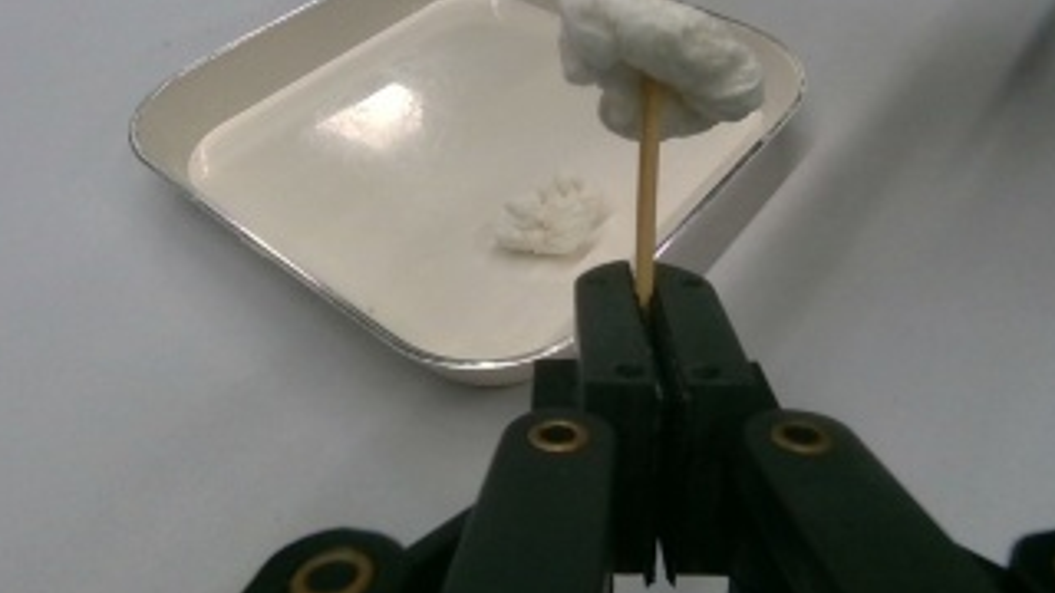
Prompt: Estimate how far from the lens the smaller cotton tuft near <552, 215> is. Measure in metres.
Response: 0.186 metres

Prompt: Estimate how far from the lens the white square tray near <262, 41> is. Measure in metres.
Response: 0.221 metres

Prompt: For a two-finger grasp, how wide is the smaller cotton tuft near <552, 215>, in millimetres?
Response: 21 millimetres

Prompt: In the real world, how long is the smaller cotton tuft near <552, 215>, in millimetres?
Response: 32 millimetres

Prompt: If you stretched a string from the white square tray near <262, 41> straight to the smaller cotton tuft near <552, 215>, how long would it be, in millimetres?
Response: 113 millimetres

